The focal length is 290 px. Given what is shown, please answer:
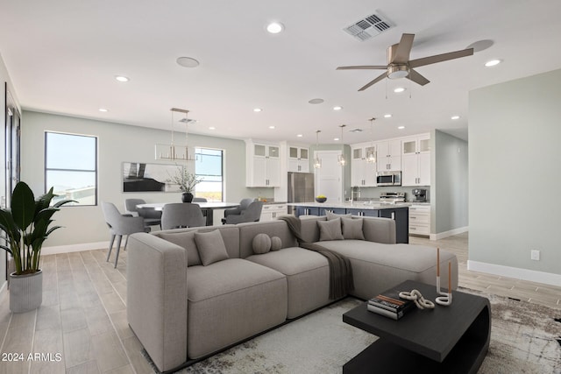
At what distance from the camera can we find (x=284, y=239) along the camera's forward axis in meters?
3.34

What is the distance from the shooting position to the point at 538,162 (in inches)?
142

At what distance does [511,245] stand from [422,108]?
2.50 meters

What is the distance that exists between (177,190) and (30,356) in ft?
16.1

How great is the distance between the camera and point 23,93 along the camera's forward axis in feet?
13.5

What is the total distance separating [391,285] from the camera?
265cm

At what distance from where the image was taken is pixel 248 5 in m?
2.19

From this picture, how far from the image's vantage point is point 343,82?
147 inches

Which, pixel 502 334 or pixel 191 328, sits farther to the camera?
pixel 502 334

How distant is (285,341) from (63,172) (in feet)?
18.0

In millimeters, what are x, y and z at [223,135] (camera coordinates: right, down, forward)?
(-1425, -1304, 7242)

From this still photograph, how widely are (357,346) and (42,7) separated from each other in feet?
11.4

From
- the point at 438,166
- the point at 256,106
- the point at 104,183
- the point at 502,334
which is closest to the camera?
the point at 502,334

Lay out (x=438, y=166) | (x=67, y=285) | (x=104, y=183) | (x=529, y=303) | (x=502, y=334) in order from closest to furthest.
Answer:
(x=502, y=334) → (x=529, y=303) → (x=67, y=285) → (x=104, y=183) → (x=438, y=166)

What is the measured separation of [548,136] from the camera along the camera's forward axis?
3.55 m

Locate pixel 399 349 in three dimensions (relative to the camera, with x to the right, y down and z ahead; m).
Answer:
(0.75, 1.03, 1.82)

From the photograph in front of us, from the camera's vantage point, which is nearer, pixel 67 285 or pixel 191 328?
pixel 191 328

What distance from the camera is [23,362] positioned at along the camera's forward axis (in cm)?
193

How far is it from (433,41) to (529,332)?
8.58ft

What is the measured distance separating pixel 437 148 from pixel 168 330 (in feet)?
23.1

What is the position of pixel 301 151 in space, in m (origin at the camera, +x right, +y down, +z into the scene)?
(0.65, -1.06, 8.73)

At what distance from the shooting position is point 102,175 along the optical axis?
575cm

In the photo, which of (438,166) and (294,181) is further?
(294,181)
